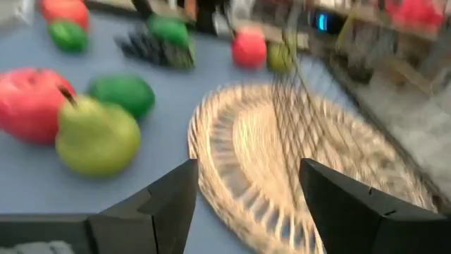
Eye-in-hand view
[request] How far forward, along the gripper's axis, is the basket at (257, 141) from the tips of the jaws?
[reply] roughly 21.6 centimeters
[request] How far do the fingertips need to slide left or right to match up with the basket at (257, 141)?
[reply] right: 3.6 centimeters
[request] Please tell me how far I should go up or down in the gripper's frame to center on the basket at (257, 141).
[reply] down: 8.4 centimeters
